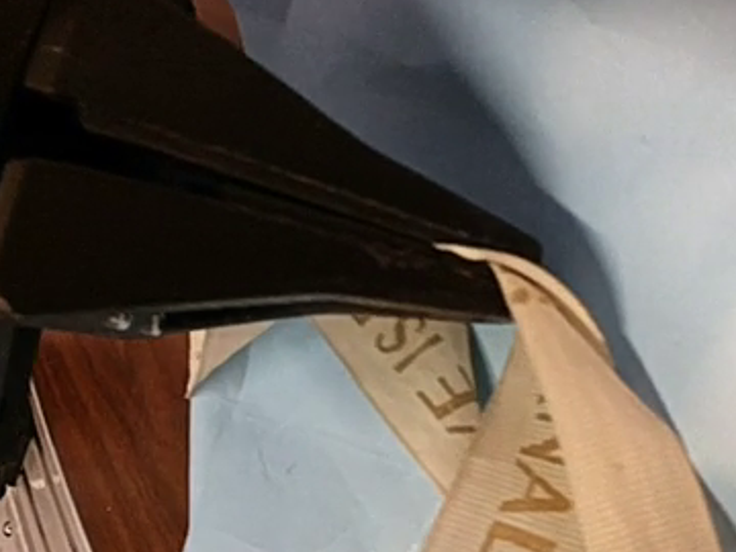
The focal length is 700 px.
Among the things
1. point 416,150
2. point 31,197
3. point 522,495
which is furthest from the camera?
point 416,150

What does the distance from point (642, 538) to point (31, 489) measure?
1.260ft

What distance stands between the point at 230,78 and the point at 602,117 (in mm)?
55

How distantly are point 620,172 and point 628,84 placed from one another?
0.01 metres

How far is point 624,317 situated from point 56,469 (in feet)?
1.13

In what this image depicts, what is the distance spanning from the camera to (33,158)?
0.253 feet

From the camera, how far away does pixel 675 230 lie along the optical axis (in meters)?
0.09

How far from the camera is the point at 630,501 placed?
0.08 m

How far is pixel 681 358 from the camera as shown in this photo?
8.9cm

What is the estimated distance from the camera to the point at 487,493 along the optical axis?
0.10 metres

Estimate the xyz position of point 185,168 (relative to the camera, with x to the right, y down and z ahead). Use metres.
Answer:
(-0.024, -0.015, 0.090)

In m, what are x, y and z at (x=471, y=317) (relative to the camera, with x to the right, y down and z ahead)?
(0.015, 0.006, 0.102)

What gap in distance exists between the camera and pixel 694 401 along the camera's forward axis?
0.09 meters

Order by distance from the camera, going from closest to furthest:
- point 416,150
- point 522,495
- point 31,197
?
point 31,197
point 522,495
point 416,150

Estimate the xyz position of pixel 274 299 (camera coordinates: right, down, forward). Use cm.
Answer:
(-1.2, 0.3, 9.0)

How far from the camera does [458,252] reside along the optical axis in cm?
9.9

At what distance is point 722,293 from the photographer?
0.08 metres

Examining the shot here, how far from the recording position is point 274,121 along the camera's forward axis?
8.9cm

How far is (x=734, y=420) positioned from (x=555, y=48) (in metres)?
0.06

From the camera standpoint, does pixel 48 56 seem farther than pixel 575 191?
No

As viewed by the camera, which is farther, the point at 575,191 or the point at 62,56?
the point at 575,191

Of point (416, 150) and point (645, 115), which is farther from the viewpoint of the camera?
point (416, 150)
